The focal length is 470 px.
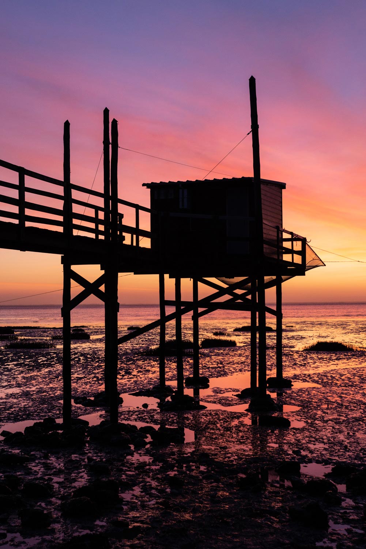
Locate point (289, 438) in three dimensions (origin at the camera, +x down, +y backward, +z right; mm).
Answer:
(3827, -11008, 2492)

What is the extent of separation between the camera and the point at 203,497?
7.59 meters

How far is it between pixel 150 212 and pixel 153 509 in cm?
914

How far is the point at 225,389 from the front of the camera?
685 inches

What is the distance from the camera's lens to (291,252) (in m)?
17.7

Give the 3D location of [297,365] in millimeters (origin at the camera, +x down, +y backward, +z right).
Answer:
(4677, -24281, 5910)

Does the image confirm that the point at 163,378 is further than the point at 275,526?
Yes

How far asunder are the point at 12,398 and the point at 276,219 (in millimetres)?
11843

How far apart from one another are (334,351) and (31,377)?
63.2 feet

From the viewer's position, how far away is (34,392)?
17.1m

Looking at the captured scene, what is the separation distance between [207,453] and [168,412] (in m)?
4.21

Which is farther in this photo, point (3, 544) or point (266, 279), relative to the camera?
point (266, 279)

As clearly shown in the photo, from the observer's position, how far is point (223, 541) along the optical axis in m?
6.23

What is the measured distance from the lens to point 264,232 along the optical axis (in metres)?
17.6

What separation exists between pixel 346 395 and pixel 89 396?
29.0ft

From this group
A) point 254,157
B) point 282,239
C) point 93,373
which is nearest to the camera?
point 254,157

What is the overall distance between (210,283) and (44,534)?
13.9 m

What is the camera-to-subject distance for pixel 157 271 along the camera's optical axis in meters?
17.4

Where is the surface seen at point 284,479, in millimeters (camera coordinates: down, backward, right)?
(3642, -8383, 1806)

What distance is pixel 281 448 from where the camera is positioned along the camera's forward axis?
10273 mm

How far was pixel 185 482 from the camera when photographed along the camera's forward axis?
27.0ft

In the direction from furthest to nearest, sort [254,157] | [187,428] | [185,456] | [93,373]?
[93,373] > [254,157] > [187,428] > [185,456]

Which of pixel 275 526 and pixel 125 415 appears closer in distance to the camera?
pixel 275 526
